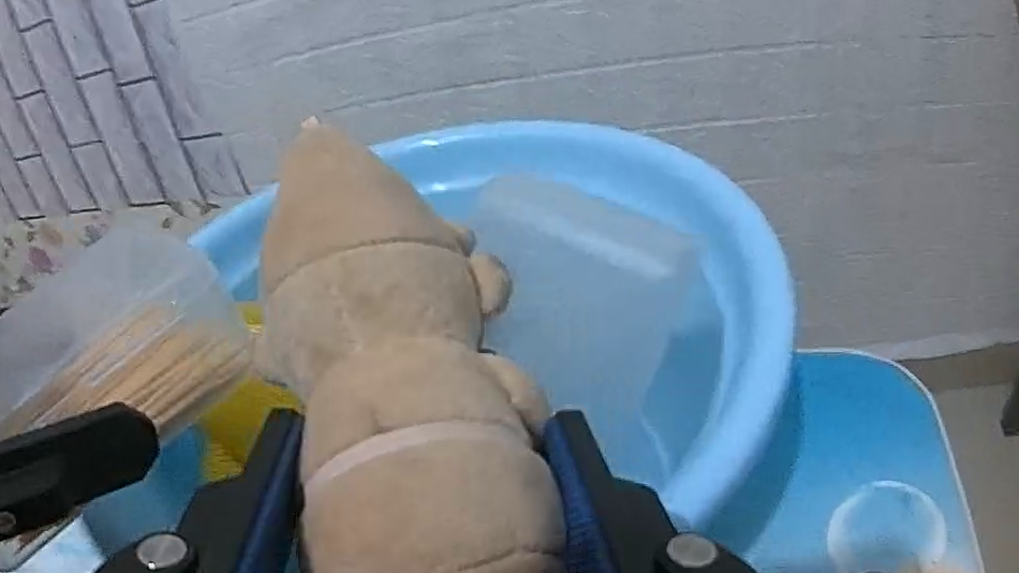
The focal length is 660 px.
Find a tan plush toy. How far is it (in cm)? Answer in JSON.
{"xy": [431, 500], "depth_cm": 9.0}
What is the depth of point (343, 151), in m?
0.152
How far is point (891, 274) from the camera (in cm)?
66.7
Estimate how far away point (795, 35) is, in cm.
54.8
